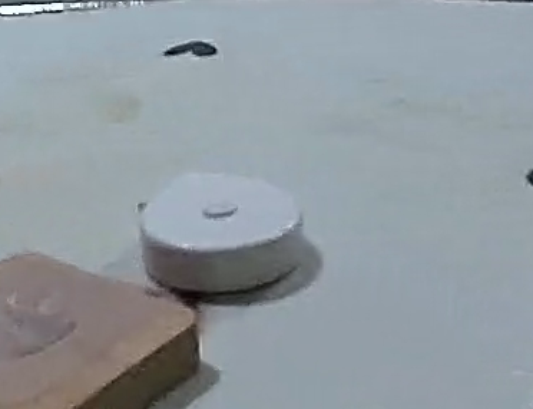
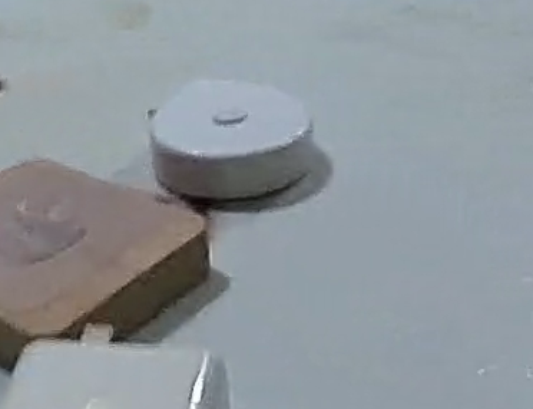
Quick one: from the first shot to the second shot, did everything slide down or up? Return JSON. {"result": "up"}
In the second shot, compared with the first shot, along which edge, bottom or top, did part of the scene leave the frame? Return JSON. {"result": "top"}
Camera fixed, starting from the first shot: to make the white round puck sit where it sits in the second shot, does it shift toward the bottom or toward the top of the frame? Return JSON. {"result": "toward the top"}
